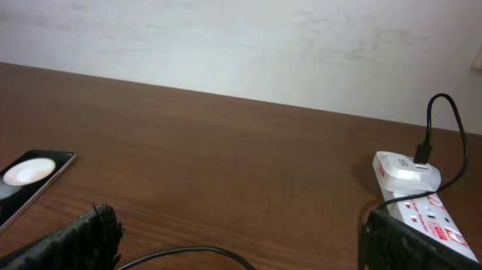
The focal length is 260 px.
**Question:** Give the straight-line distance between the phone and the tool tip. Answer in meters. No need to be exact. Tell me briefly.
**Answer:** I'd put it at 0.37 m.

